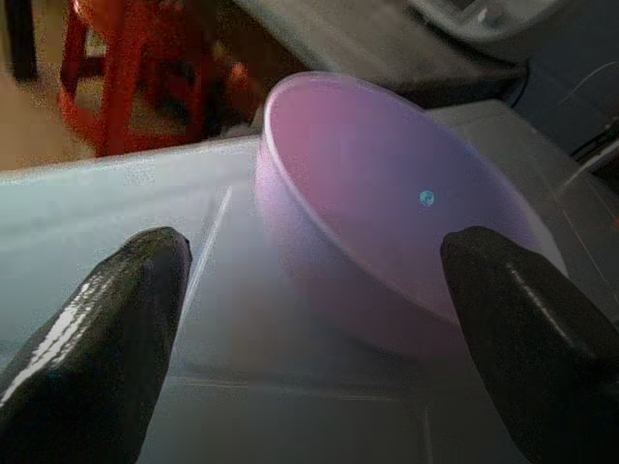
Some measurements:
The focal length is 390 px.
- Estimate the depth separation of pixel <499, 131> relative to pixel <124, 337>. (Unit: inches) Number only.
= 14.8
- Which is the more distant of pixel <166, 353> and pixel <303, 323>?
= pixel <303, 323>
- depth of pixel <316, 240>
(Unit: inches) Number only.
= 4.6
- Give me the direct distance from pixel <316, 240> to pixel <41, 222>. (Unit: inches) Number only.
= 3.9
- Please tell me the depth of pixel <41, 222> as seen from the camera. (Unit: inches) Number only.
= 5.4
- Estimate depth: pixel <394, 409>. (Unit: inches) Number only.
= 5.8
